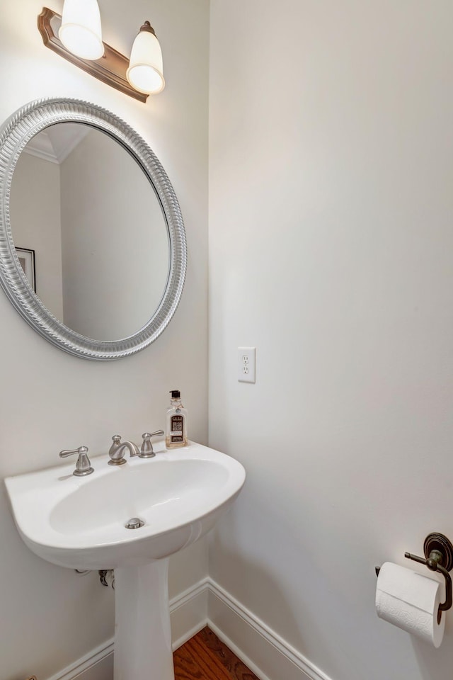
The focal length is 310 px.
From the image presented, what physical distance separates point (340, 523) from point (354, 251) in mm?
740

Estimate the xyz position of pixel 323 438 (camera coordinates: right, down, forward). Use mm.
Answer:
(277, 282, 903)

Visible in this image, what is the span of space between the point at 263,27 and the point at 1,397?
1.37 metres

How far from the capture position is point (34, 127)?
0.81 m

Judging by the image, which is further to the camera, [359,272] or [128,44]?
[128,44]

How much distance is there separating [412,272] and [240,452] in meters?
0.81

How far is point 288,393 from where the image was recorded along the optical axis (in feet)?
3.25

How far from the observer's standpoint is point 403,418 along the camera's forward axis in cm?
74

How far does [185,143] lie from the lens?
1.18 m

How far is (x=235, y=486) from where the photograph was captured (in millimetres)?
806

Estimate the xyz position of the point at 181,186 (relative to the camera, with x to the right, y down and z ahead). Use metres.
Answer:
(-0.17, -0.57, 1.17)

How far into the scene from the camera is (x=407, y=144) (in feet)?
2.37

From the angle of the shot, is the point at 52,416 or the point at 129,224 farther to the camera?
the point at 129,224

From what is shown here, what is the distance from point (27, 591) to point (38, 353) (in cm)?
63

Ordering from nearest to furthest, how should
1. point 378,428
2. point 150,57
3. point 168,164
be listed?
1. point 378,428
2. point 150,57
3. point 168,164

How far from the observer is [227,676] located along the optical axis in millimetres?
1058

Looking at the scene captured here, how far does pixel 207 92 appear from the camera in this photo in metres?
1.24

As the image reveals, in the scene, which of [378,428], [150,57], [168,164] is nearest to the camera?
[378,428]

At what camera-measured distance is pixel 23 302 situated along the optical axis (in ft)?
2.62

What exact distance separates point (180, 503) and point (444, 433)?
73 cm

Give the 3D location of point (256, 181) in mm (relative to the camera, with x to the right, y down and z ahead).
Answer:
(102, -538, 1069)

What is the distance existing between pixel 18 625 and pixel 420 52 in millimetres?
1689

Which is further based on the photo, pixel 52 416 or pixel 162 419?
pixel 162 419
